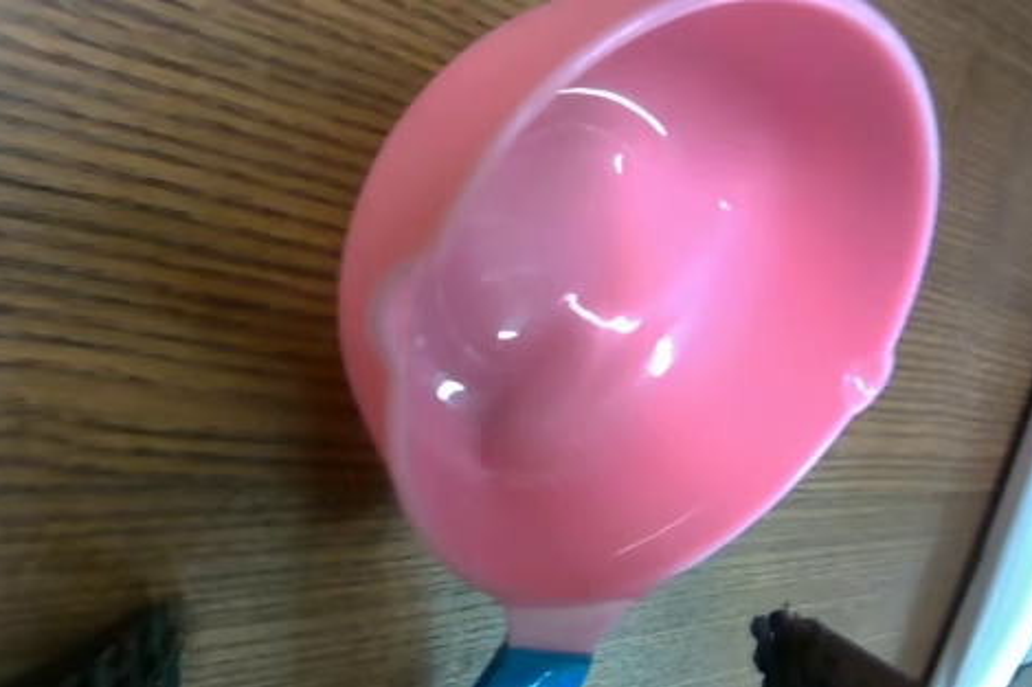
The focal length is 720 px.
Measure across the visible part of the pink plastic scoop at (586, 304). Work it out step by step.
True span: about 6.8 cm
Endpoints: (389, 464), (905, 48)
Span in pixels = sqrt((905 - 389)^2 + (464 - 48)^2) = 663 px
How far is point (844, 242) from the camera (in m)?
0.094
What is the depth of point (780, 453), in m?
0.100
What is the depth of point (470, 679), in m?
0.128
